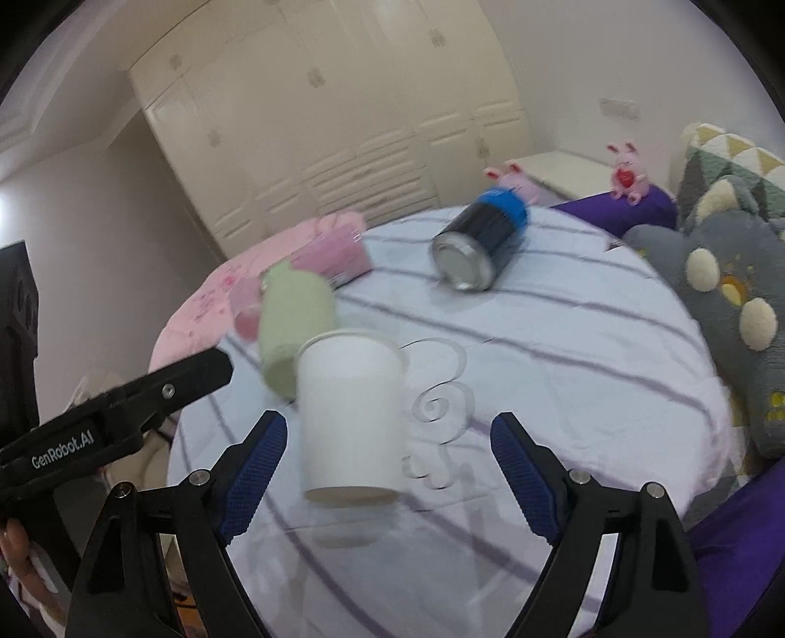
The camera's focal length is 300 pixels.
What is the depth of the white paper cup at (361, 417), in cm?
16.4
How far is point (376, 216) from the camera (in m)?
1.93
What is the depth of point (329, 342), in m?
0.17
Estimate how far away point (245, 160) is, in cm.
160.2
